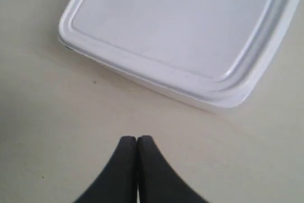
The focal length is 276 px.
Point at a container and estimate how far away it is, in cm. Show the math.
Pixel: (179, 17)
Edge pixels: (59, 32), (285, 32)
Size in the image = 285 - 59 = 226 px
Actual size ~ 23.3 cm
Depth = focal length * actual size / size in the image = 276 * 23.3 / 226 = 28.5 cm
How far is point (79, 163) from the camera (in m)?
0.280
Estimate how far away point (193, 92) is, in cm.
24.0
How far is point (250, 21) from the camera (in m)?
0.251
